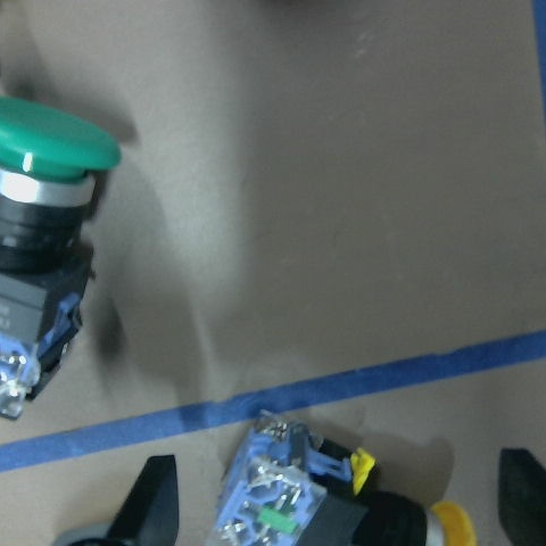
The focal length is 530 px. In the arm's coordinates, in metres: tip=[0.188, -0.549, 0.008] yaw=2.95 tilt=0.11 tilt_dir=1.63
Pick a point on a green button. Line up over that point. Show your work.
Green button: at (35, 139)
Where the gripper would land: (329, 437)
Gap right in the image ≈ -0.070 m
Gap up in the image ≈ 0.097 m
Image right, in the arm's axes = (cos(yaw), sin(yaw)) = (cos(2.95), sin(2.95)) = (-0.982, 0.190)
Image up, in the arm's axes = (-sin(yaw), cos(yaw)) = (-0.190, -0.982)
Move = gap right × image right + gap up × image up = -0.070 × (-0.982, 0.190) + 0.097 × (-0.190, -0.982) = (0.050, -0.109) m
Goal = tip + move = (0.188, -0.549) + (0.050, -0.109) = (0.238, -0.658) m
Distance to move = √(0.050² + (-0.109)²) = 0.120 m
Lined up already (within 0.02 m)? 0.120 ≥ 0.02, so no
